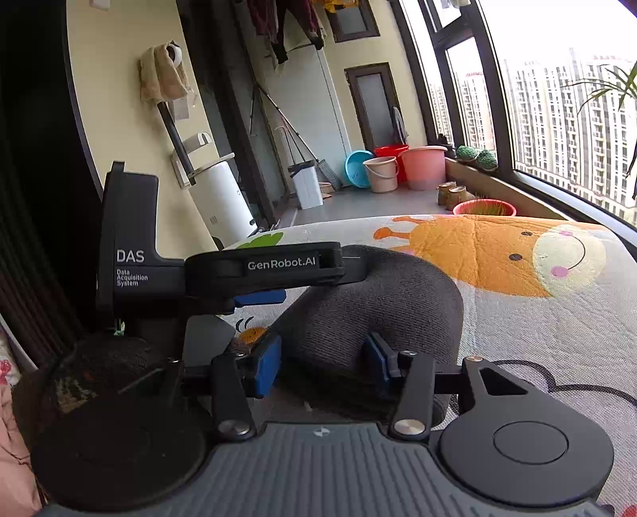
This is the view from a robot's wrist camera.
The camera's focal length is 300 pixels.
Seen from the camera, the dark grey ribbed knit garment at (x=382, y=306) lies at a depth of 0.161 m.
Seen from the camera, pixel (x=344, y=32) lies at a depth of 2.146 m.
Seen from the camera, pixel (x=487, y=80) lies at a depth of 1.223 m.
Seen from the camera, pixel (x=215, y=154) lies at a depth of 1.137 m.
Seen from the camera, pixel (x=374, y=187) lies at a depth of 2.438 m.
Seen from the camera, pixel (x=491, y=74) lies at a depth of 1.166 m.
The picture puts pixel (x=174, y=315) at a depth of 0.152 m.
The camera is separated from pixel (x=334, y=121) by 2.585 m.
